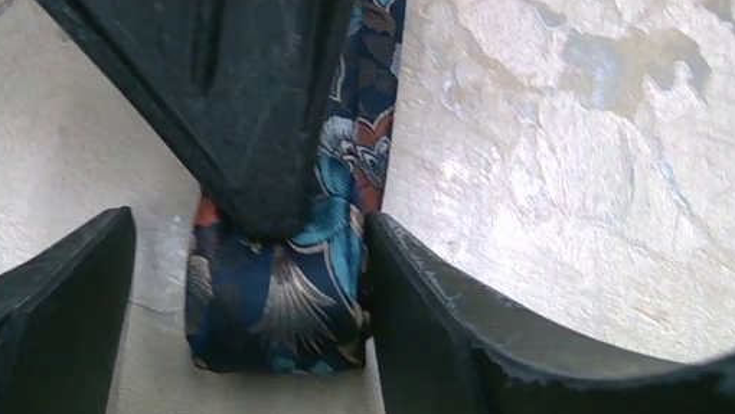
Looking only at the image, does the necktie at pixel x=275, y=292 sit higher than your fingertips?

No.

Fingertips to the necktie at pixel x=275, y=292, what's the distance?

2.6 centimetres.

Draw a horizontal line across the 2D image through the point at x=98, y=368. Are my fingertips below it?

No.

